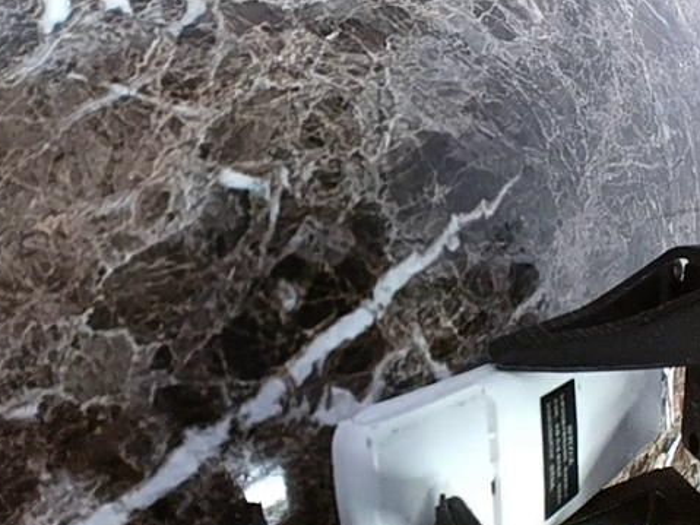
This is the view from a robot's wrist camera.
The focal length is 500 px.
how far apart point 691,446 and point 418,123
Answer in inches.
Answer: Roughly 5.5 inches in a straight line.
From the camera's viewpoint, is point 107,300 closer in than point 691,446? True or false?
Answer: true
camera to point 468,70 longer than camera to point 255,465? True or false?
Answer: true
Give me the range from the camera to point 418,123. Answer in inches.
Answer: 5.0 inches, roughly.
please estimate depth for point 453,149
Answer in inches.
Answer: It's about 5.3 inches away.
Tell me the distance from the viewpoint to point 420,269. Answer in inches.
Answer: Estimated at 4.9 inches.
